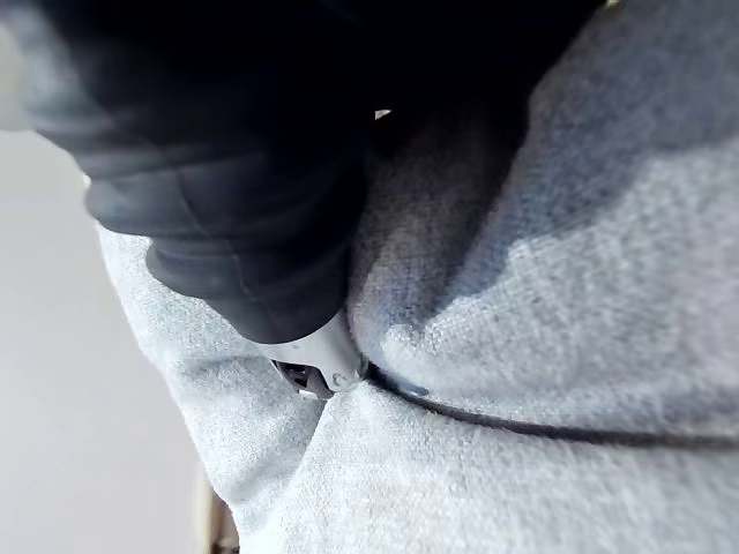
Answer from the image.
**Which of the cloth located at (x=553, y=346) and the cover located at (x=277, y=444) is the camera farther from? Reply in plain English.**
Between the cloth located at (x=553, y=346) and the cover located at (x=277, y=444), the one lying at greater depth is the cover.

**Is it the case that the point at (x=569, y=364) is closer to the camera than the point at (x=254, y=413)? Write 1 for yes and 0 for no.**
1

**Which is the closer of the two, the point at (x=148, y=191) or the point at (x=239, y=366)? Reply in plain English.**
Between the point at (x=148, y=191) and the point at (x=239, y=366), the lens is nearest to the point at (x=148, y=191).

